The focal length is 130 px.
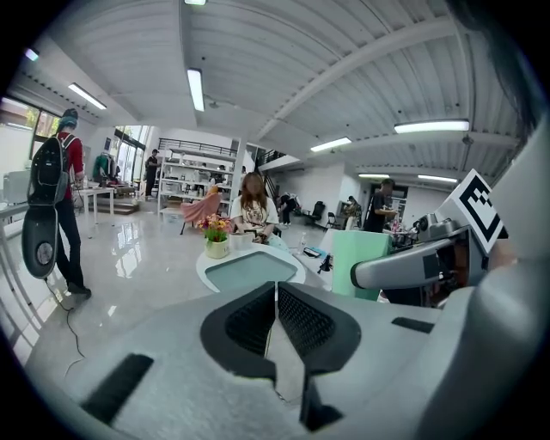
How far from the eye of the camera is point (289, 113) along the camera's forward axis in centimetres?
221.7

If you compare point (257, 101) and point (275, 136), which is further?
point (275, 136)

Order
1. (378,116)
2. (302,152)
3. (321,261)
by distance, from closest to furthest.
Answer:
(321,261)
(378,116)
(302,152)

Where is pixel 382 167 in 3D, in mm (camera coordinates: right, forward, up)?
(3870, 3741, 1907)

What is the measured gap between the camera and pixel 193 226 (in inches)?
104.37

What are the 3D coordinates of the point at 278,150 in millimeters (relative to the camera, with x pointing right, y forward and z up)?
(73, 4165, 2373)

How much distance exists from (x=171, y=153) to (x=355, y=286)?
14.292 feet

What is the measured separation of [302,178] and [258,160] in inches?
92.26

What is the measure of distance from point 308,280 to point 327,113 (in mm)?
2996

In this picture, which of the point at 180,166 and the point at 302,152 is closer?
the point at 180,166

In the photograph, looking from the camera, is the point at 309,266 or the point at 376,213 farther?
the point at 376,213

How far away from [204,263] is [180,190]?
3.530 metres

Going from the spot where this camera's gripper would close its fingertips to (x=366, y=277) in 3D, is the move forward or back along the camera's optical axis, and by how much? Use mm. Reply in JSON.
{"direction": "back", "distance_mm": 19}

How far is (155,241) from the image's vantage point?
5.494 ft

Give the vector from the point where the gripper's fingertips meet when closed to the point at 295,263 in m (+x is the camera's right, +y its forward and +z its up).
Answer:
(0.090, 0.525, -0.168)

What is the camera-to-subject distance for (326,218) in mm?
4971

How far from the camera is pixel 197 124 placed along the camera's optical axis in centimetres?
287.6

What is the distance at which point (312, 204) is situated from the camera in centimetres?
543.9

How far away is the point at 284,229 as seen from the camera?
13.442ft

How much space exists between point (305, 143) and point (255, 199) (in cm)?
346.3

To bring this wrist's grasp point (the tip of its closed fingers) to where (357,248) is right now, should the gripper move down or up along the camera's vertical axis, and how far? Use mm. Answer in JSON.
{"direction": "up", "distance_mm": 25}

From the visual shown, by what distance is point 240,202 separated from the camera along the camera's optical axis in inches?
50.03

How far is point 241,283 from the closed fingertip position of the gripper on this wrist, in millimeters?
367

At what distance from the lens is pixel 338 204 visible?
4623 mm

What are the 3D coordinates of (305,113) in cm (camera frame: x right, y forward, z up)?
(62.5, 226.1, 225.9)

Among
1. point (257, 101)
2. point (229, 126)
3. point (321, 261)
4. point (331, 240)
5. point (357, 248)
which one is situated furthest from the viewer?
point (229, 126)

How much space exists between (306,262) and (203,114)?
4.043 m
